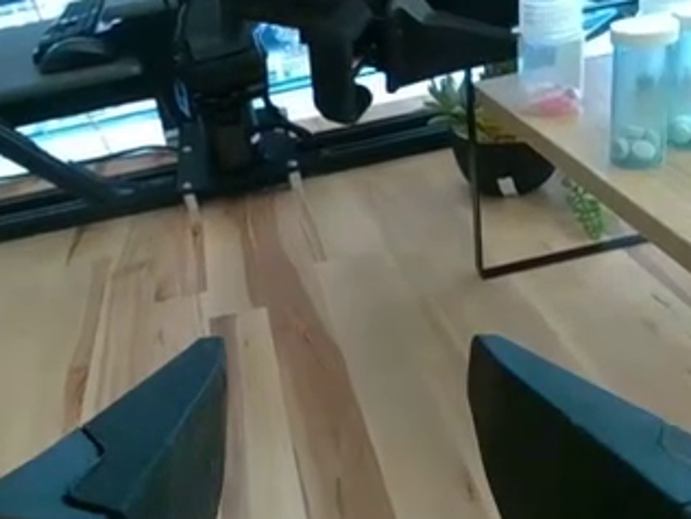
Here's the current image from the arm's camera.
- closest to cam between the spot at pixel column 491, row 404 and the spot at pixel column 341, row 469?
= spot at pixel column 491, row 404
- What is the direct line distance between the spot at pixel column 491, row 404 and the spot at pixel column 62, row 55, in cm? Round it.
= 106
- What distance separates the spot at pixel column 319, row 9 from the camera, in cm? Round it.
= 43
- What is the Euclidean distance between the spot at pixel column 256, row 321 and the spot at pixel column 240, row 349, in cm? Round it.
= 3
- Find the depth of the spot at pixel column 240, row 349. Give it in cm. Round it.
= 49
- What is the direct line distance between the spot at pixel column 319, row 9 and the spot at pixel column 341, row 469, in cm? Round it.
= 27
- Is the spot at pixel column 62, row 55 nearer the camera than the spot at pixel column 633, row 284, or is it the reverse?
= spot at pixel column 633, row 284
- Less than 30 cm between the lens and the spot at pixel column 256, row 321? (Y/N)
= N
